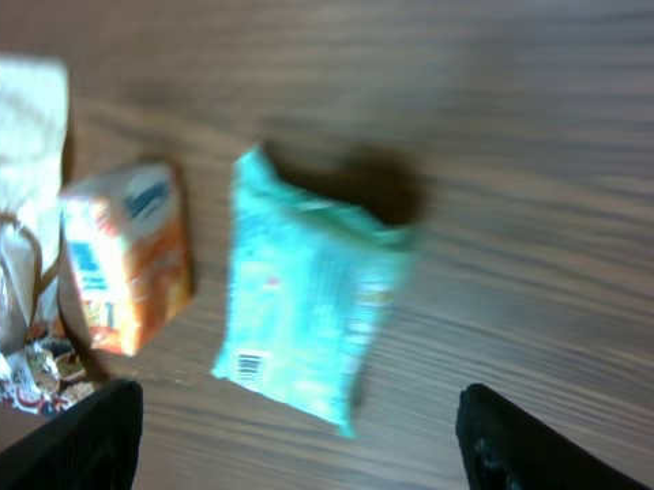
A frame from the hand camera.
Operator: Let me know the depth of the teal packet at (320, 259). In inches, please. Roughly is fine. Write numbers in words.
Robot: Seven inches
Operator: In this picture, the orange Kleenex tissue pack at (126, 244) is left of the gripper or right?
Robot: Left
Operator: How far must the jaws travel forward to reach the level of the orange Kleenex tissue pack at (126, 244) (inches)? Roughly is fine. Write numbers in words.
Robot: Three inches
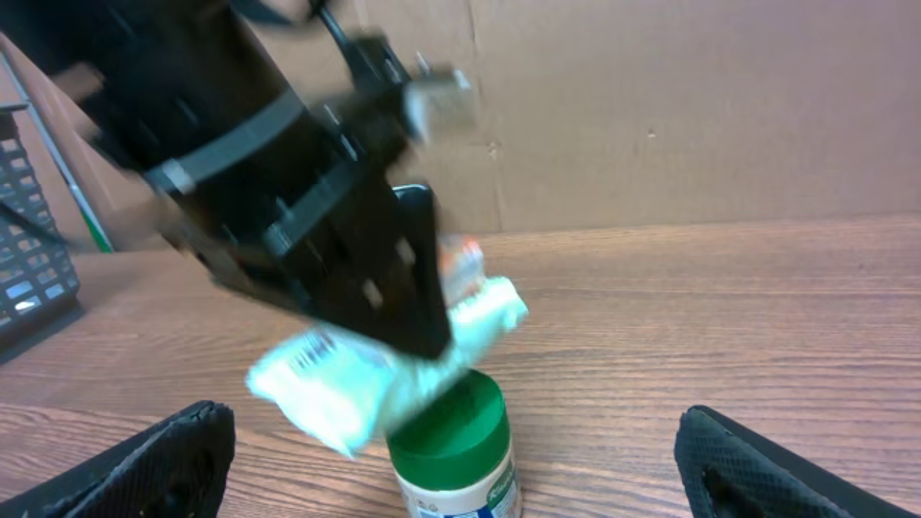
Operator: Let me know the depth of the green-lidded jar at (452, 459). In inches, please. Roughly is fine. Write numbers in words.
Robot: Nine inches
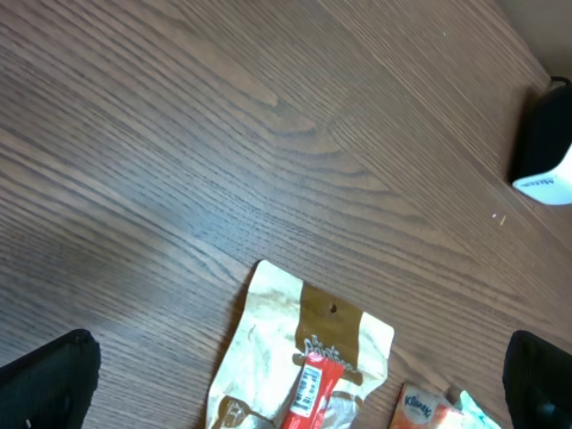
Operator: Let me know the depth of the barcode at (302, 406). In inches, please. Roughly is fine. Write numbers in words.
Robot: Eleven inches
